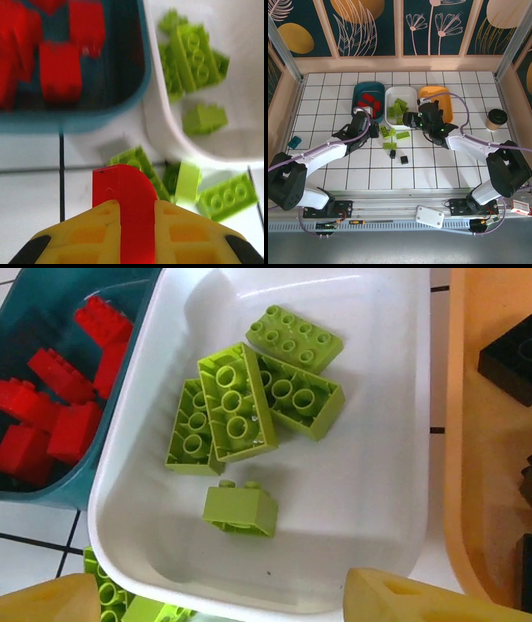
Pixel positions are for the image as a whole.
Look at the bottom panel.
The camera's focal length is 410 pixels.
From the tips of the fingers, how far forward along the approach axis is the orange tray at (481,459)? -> Approximately 11.2 cm
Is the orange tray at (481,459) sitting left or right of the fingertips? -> Right
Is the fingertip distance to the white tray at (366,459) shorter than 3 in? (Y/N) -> N
